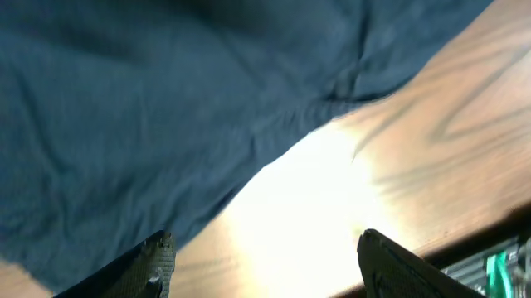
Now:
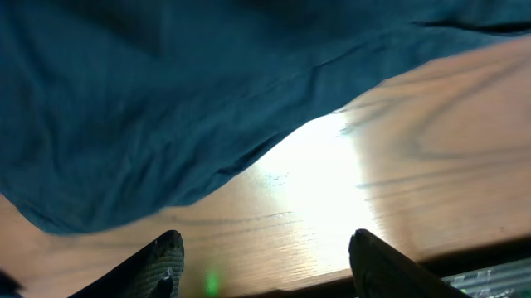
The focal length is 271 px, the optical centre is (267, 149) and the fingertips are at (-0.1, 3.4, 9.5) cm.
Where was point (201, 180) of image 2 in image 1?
[183, 227]
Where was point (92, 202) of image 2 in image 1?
[95, 261]
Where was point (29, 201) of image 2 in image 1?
[41, 268]
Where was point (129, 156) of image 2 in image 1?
[123, 219]
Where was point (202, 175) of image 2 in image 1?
[184, 224]
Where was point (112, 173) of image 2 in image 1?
[110, 234]
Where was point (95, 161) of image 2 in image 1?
[97, 225]
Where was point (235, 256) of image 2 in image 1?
[222, 294]
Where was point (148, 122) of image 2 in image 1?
[137, 190]
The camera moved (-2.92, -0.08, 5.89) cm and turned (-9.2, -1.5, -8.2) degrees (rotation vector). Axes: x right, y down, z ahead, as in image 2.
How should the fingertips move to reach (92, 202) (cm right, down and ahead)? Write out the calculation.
Same point in image 1: (95, 261)
Lens distortion: small, but the point shifts too little to triangulate reliably
Depth ≈ 20.8 cm
Right of the camera ≈ -13.7 cm
Down from the camera ≈ 4.1 cm
From the fingertips = (right, down, depth) − fingertips = (-13.7, 4.1, 20.8) − (-0.1, 3.4, 9.5) = (-13.6, 0.7, 11.3) cm
Is that point where the fingertips would close? no
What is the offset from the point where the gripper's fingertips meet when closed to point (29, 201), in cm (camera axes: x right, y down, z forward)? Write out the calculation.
Same point in image 1: (41, 268)
Lens distortion: small
Corrected for the turn = (41, 268) rotated by (9.2, 1.5, 8.2) degrees = (52, 187)
Parallax in x = 52 − 29 = 23 px
Pixels from centre = 52 − 267 = -215 px
Depth = (focal length × move right − pixels from centre × move ahead) / parallax = (271 × (-2.92) − (-215) × 5.89) / 23 = (-791.32 − (-1266.35)) / 23 = 475.03 / 23 = 20.7 cm
Right of the camera ≈ -18.5 cm
Down from the camera ≈ 4.1 cm
From the fingertips = (right, down, depth) − fingertips = (-18.5, 4.1, 20.7) − (-0.1, 3.4, 9.5) = (-18.4, 0.7, 11.2) cm
Is that point where the fingertips would close? no
